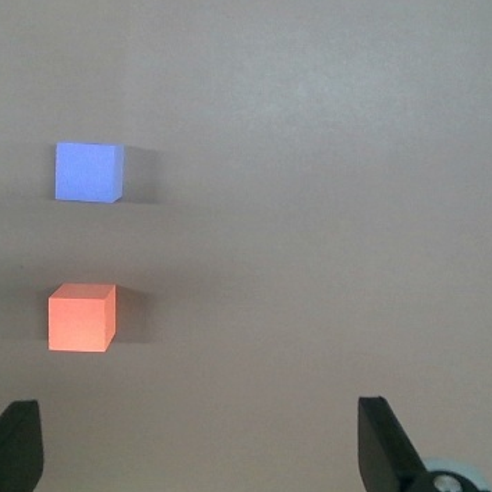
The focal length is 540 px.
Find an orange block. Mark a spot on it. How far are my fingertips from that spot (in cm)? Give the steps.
Where the fingertips would meet: at (200, 407), depth ≈ 16.4 cm
Orange block: at (82, 307), depth ≈ 58.4 cm
Ahead = object depth − fingertip depth = 58.4 − 16.4 = 42.0 cm
Right of the fingertips ≈ -15.5 cm
Down from the fingertips ≈ 4.4 cm
Straight-line distance = √(ahead² + right² + down²) = √(42.0² + (-15.5)² + 4.4²) = 45.0 cm
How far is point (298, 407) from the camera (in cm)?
67.1
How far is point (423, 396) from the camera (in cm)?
67.2
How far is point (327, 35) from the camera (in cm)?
59.9
